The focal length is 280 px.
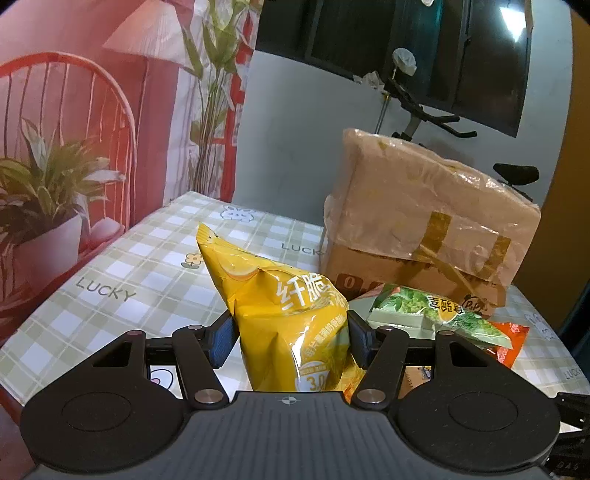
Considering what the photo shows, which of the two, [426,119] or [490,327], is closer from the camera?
[490,327]

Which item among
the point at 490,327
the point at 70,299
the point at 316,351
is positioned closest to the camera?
the point at 316,351

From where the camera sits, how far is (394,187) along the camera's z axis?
283 millimetres

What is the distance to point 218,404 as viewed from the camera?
56mm

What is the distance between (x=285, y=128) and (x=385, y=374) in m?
1.363

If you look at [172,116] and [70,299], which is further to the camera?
[172,116]

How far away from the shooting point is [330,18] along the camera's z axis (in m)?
1.216

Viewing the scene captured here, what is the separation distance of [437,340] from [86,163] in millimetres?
461

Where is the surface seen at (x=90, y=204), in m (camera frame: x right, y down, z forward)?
(-0.322, -0.072, 0.357)

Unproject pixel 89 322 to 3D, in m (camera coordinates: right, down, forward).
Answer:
(-0.225, 0.082, 0.241)

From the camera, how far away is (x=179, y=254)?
1.298 ft

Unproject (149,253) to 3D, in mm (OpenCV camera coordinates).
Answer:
(-214, 6, 383)

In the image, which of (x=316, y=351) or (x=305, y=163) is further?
(x=305, y=163)

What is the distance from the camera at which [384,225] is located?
30.4cm

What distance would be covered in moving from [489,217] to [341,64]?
157.6cm

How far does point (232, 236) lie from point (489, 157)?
1.430m

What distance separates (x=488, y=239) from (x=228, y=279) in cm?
32.6

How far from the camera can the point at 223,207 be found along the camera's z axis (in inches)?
23.19

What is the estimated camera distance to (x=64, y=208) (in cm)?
30.0

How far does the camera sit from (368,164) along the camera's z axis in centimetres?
27.8

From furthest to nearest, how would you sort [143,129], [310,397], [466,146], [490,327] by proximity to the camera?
1. [466,146]
2. [143,129]
3. [490,327]
4. [310,397]

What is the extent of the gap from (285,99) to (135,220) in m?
1.001

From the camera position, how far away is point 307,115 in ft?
4.312
